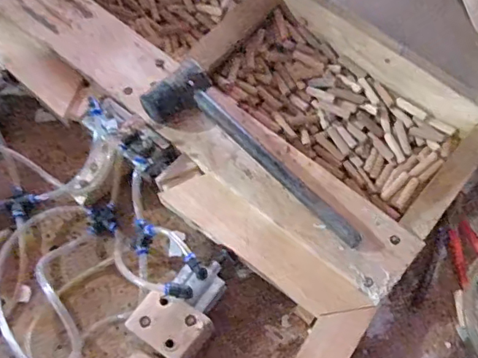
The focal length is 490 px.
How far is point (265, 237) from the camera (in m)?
0.612
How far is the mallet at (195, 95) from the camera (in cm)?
62.4
